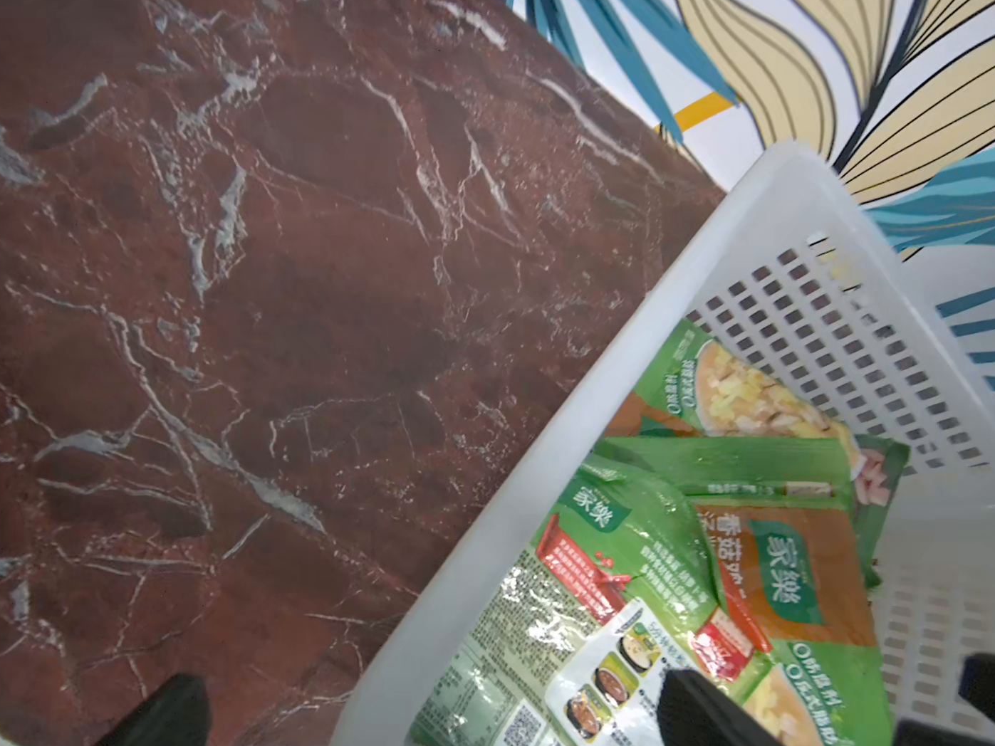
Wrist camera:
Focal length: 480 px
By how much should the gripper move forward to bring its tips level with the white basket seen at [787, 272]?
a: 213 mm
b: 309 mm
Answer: a
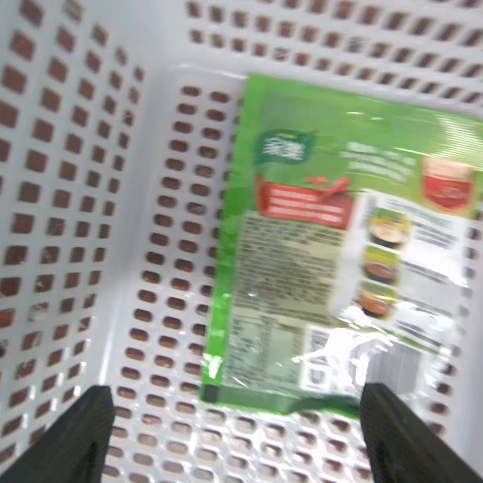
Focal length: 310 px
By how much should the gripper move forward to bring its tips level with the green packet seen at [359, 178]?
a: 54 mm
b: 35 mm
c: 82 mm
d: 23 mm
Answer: c
